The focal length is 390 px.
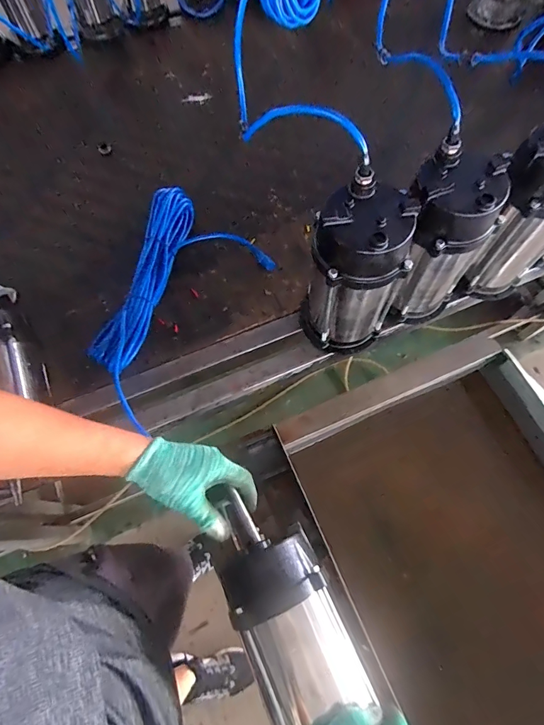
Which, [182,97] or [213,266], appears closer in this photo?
[213,266]

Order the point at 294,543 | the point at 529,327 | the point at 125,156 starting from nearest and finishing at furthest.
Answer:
the point at 294,543
the point at 125,156
the point at 529,327

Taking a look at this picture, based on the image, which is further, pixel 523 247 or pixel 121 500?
pixel 121 500

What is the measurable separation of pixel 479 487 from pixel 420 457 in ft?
0.390

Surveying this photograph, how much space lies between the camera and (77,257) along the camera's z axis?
764 millimetres

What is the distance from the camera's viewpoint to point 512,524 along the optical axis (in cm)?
72.4

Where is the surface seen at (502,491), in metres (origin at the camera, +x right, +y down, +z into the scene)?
(0.437, 0.245, 0.739)

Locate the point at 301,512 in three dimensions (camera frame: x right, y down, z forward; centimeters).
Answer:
(4.4, 22.1, 57.4)

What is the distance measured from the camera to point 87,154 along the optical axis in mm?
844

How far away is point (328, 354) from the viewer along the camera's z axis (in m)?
0.668

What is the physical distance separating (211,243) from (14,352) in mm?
380

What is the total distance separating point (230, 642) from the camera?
1.153 m

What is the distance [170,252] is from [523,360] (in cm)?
138.5

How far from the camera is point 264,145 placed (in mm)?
855

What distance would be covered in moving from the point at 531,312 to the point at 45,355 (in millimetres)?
1534

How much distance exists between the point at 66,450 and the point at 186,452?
5.01 inches

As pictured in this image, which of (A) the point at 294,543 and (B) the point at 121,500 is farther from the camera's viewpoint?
(B) the point at 121,500

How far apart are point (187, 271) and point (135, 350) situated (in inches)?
7.40

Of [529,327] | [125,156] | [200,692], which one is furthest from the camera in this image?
[529,327]

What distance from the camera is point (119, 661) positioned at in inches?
14.15

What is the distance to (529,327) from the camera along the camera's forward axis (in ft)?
4.731

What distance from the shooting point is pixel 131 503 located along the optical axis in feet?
4.080

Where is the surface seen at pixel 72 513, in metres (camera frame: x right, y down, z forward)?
(-0.576, 0.436, 1.123)
